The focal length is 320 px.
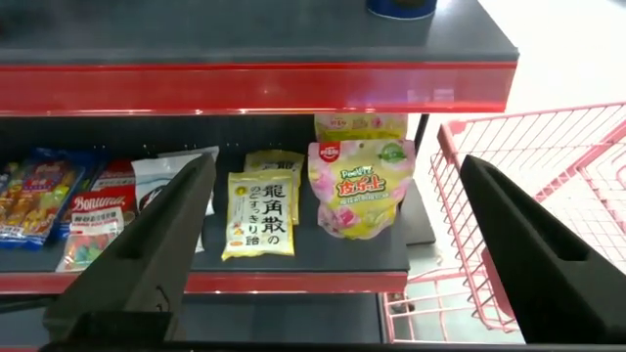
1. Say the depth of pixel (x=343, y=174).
Around 52.5 centimetres
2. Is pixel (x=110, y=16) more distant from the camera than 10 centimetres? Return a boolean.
True
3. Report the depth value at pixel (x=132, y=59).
Around 27.7 centimetres
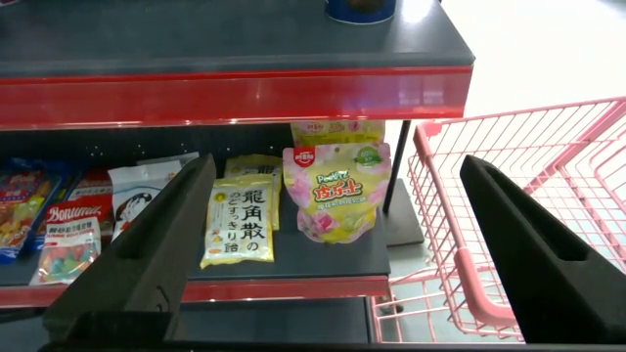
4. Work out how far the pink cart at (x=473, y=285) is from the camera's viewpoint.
Around 33.7 centimetres
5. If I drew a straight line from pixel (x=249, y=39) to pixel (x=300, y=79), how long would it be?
Around 6.4 centimetres
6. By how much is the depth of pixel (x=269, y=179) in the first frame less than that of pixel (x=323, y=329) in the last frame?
17.6 centimetres
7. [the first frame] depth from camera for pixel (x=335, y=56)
Around 27.6 centimetres
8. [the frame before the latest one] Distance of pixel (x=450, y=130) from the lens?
Around 51.0 centimetres
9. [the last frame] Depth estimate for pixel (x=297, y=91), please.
Around 28.0 centimetres
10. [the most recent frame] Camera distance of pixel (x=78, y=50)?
Around 28.1 centimetres
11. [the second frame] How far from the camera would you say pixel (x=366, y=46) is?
Around 27.7 centimetres
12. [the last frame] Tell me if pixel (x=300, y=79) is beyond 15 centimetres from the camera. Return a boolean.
True
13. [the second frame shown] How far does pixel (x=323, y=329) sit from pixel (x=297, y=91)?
Around 75.5 centimetres
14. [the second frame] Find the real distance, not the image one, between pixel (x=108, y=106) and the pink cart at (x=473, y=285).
Around 40.4 centimetres
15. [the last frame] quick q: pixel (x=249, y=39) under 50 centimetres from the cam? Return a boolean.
True
